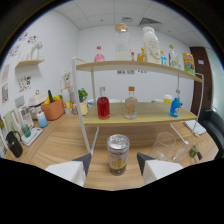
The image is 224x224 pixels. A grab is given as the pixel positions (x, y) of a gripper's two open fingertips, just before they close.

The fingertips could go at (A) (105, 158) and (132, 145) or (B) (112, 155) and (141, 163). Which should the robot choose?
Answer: A

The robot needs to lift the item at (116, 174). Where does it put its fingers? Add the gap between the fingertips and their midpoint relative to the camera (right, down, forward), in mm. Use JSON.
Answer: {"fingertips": [[103, 149], [132, 149]], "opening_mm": 74, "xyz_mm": [16, 94, 208]}

